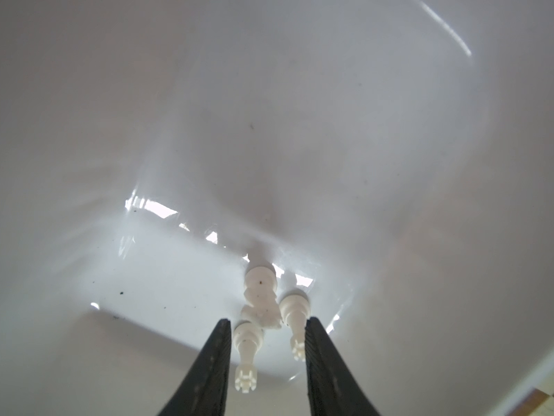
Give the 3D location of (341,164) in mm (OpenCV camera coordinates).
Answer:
(31, -20, 114)

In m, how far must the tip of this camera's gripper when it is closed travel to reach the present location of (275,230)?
0.046

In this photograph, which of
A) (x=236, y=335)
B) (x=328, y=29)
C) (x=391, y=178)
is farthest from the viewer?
(x=236, y=335)

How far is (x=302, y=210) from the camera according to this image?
120 mm

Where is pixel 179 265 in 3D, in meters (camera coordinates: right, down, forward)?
(-0.053, 0.029, 0.126)

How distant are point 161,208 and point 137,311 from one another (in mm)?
61

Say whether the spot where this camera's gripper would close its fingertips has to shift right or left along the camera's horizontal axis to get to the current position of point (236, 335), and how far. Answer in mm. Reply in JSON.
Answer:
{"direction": "left", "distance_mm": 20}

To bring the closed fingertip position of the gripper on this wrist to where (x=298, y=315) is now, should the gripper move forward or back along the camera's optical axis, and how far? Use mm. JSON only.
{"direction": "forward", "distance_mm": 40}

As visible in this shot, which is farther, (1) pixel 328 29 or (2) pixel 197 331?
(2) pixel 197 331

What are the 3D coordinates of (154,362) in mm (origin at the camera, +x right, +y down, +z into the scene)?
(-72, 84, 137)

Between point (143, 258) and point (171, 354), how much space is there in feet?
0.196

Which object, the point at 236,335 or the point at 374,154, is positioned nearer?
the point at 374,154

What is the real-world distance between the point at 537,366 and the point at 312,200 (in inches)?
3.49

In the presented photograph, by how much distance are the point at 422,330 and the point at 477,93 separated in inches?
4.06

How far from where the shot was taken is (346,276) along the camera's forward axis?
5.24 inches

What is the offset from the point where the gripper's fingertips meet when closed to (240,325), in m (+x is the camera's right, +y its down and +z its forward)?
(-0.018, 0.017, 0.043)

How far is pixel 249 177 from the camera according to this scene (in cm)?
11.4

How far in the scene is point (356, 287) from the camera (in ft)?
0.445

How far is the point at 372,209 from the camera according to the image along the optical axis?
0.401ft

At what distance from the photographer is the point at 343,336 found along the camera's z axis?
141mm

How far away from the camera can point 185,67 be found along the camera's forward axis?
9.7 centimetres

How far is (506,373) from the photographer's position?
0.079m

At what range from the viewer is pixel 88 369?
0.119 metres

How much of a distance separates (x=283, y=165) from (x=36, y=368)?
13.8 centimetres

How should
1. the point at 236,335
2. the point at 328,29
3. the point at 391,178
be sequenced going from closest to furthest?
the point at 328,29, the point at 391,178, the point at 236,335

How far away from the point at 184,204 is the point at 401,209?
0.111m

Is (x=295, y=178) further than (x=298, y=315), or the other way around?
(x=298, y=315)
